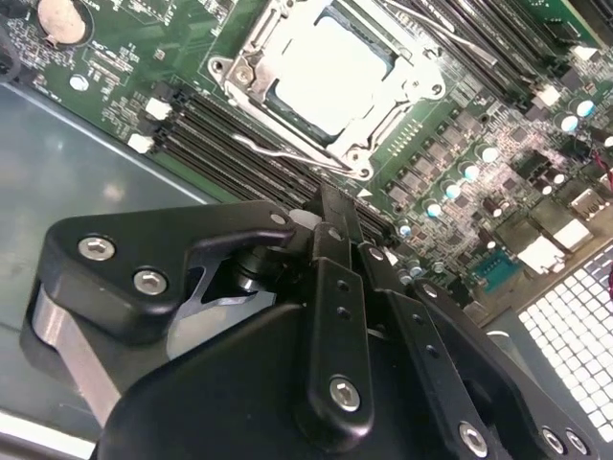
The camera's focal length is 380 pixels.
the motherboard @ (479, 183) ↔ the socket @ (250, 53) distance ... 0.15 m
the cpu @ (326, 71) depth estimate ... 0.18 m
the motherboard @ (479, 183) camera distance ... 0.22 m
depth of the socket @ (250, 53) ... 0.18 m
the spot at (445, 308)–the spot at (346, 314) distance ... 0.04 m
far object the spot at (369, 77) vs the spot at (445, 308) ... the spot at (369, 77)
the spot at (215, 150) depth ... 0.21 m
